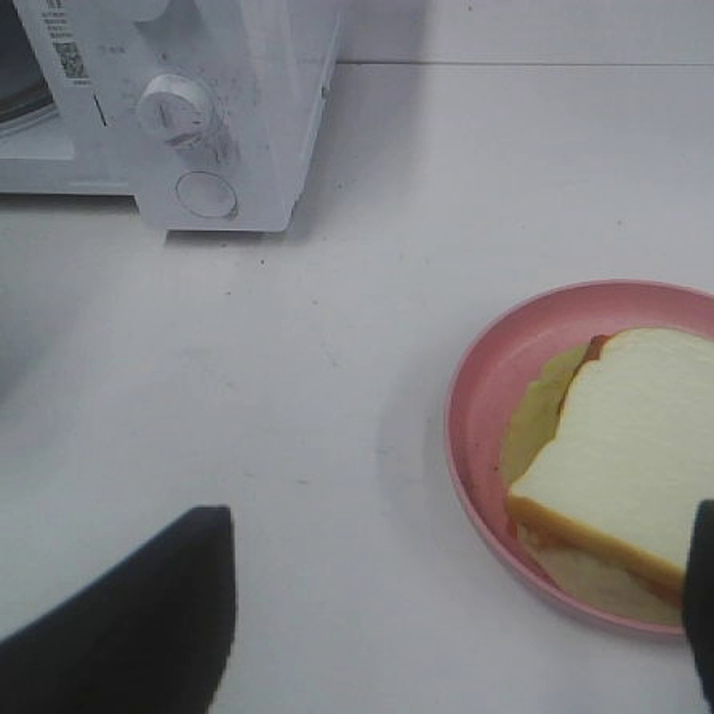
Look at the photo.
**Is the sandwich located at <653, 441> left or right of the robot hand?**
right

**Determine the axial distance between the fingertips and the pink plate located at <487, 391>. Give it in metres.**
Roughly 0.299 m.

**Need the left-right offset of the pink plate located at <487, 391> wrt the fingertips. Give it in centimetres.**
2.0 cm right, more or less.

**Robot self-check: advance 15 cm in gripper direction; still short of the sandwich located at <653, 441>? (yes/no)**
yes

